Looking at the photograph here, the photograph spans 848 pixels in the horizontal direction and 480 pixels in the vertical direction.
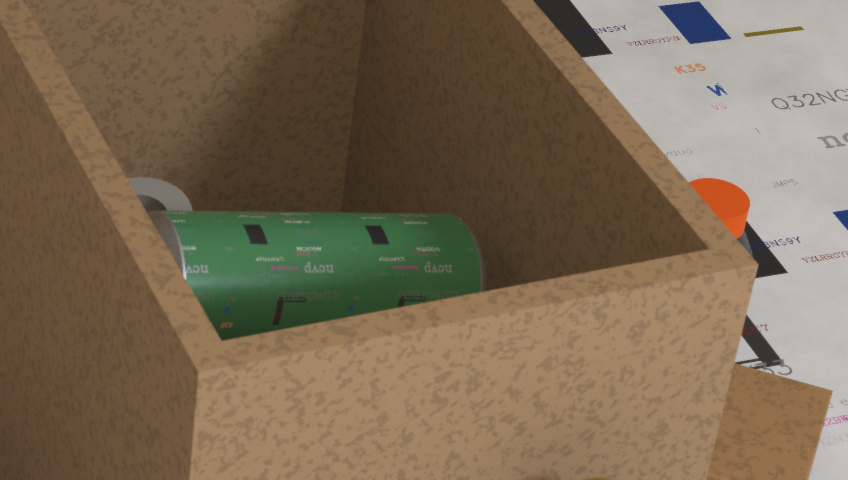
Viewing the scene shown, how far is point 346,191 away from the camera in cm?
115.6

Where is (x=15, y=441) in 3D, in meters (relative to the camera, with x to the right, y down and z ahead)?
(-0.160, 0.079, 1.009)

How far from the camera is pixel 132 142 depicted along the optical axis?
3.585ft

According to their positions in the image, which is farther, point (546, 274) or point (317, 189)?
point (317, 189)

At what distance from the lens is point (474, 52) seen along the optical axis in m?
1.010

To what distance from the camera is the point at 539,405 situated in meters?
0.858

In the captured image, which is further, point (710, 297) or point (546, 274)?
point (546, 274)

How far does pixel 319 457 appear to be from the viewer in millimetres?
828

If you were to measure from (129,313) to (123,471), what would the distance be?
0.217 feet

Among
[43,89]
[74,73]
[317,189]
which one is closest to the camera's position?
[43,89]

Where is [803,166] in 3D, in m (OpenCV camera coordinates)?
(0.194, -0.038, 1.312)

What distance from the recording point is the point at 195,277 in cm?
92.6

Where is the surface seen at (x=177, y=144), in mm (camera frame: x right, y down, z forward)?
(-106, -41, 1104)

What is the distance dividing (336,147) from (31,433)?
0.741 feet

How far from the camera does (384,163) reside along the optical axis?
1.111m

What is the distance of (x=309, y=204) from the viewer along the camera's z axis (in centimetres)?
115.6

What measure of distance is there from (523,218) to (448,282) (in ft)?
0.133

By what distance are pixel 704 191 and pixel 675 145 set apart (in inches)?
7.74

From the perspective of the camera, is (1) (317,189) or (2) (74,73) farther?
(1) (317,189)

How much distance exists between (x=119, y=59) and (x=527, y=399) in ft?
0.964

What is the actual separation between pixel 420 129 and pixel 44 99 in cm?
22.1

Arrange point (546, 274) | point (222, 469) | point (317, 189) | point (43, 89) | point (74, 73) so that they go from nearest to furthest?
point (222, 469)
point (43, 89)
point (546, 274)
point (74, 73)
point (317, 189)

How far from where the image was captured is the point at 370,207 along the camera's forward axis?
3.718ft
